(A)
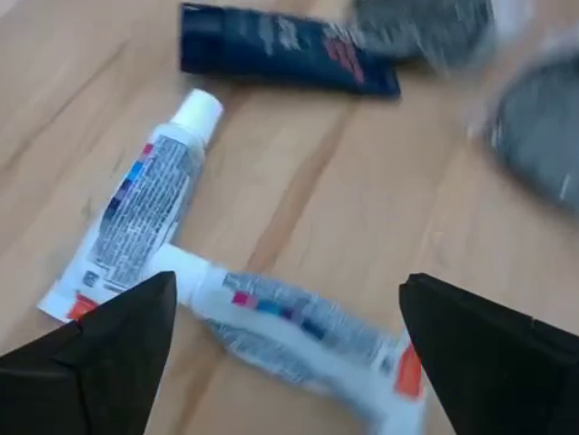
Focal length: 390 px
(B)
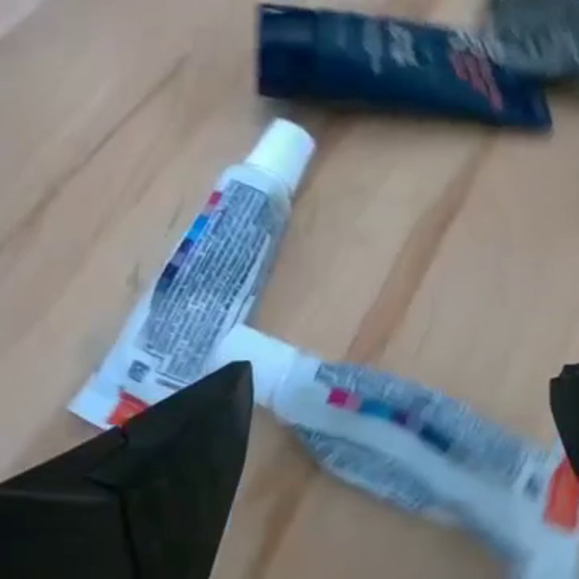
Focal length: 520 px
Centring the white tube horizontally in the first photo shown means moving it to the right.
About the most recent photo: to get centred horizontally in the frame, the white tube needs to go right.
